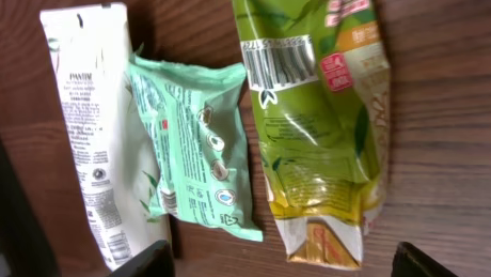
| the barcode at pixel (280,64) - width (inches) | 0.7 |
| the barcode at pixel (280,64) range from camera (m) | 0.131 |
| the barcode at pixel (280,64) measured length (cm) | 2.6 |
